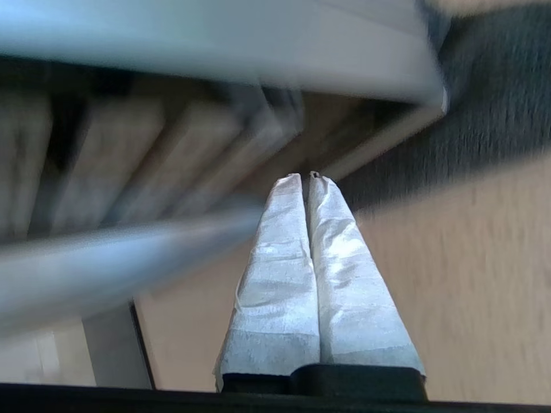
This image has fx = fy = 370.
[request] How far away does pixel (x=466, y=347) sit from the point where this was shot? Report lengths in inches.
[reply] 6.4 inches
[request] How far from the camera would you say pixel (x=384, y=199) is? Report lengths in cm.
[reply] 17.7 centimeters
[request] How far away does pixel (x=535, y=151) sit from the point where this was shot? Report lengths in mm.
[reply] 134 millimeters
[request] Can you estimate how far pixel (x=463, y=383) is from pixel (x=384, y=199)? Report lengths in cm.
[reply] 8.9 centimeters
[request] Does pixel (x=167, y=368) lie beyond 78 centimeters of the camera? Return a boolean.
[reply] false
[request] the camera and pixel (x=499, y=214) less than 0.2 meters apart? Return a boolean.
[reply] true
